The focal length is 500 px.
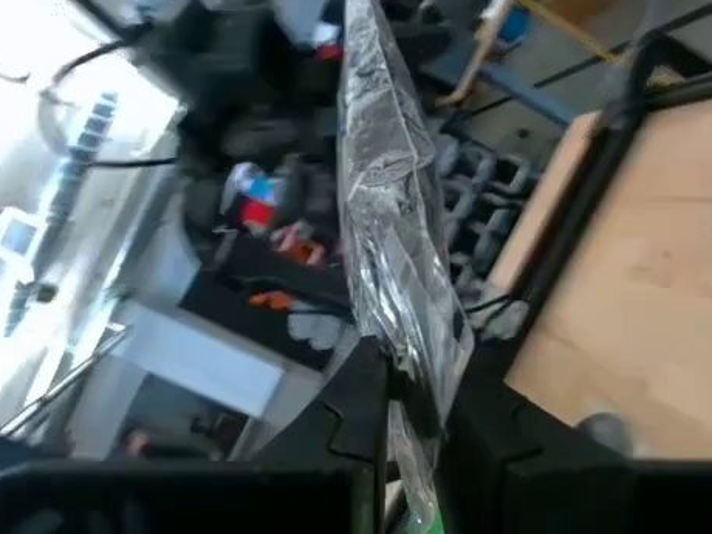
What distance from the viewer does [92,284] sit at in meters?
4.37

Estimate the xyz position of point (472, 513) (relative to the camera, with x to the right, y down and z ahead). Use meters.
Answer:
(0.016, 0.034, 0.069)

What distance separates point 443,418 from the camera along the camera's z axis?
7.9cm

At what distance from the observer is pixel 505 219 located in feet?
7.63

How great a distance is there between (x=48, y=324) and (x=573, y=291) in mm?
4556

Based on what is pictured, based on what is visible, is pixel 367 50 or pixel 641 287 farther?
pixel 641 287

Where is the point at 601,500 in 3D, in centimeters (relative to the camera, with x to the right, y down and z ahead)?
(2.0, 1.9, 3.9)

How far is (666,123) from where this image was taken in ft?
1.90

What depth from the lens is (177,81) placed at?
1.163ft

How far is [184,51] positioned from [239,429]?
15.756 ft

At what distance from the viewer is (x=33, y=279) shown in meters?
3.83

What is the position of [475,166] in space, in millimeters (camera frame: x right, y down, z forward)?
(540, -453, 2267)

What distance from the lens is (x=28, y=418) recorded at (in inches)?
160.76

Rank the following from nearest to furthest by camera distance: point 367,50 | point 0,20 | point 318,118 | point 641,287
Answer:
point 367,50 < point 318,118 < point 641,287 < point 0,20

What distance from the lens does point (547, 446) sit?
0.200ft

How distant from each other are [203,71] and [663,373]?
0.44 m

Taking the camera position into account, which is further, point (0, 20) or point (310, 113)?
point (0, 20)

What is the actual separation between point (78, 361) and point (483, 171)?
12.976 feet

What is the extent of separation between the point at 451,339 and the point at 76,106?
396.1 cm

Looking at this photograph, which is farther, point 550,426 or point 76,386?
point 76,386

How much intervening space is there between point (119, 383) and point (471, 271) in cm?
365.3

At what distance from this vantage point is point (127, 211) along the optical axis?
4.33 metres

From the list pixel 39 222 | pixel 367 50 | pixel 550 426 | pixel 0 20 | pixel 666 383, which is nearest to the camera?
pixel 550 426
